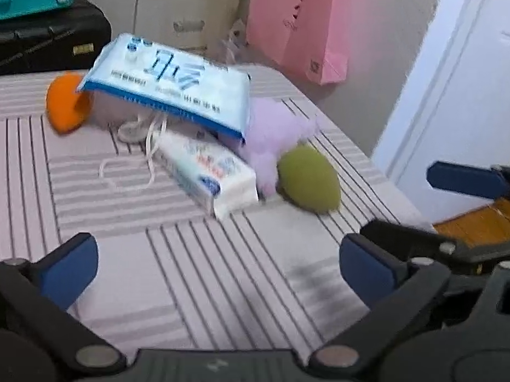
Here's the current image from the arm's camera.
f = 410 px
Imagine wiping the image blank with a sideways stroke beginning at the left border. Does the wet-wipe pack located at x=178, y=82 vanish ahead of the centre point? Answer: yes
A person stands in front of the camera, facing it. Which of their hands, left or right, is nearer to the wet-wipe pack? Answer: right
